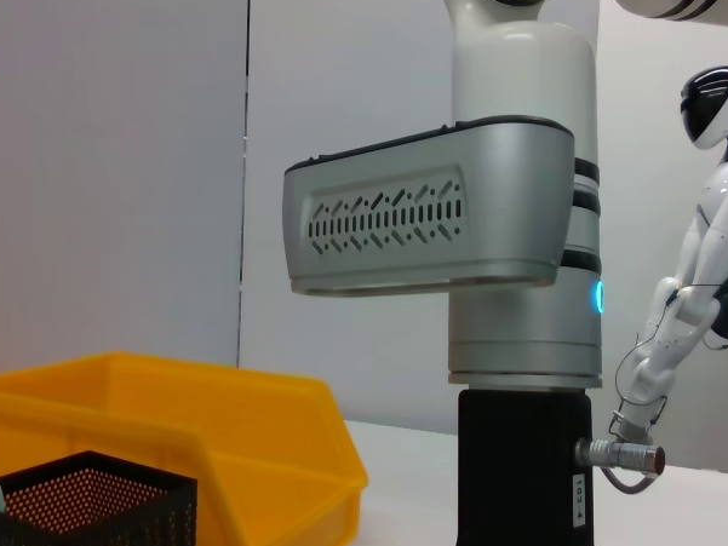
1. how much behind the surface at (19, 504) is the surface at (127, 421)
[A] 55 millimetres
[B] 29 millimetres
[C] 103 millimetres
A
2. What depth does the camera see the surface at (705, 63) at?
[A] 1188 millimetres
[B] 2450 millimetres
B
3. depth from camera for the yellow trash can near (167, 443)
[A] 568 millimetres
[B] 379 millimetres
B
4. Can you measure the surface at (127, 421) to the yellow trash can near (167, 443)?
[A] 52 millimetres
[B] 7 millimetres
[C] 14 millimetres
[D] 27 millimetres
D
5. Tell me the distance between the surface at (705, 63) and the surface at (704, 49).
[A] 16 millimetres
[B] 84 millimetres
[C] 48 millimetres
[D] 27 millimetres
C
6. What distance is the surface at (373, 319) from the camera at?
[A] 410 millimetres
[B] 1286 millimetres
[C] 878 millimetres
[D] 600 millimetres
C
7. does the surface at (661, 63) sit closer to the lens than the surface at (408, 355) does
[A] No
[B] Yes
A
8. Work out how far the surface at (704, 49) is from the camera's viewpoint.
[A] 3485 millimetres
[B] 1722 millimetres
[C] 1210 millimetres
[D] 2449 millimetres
D
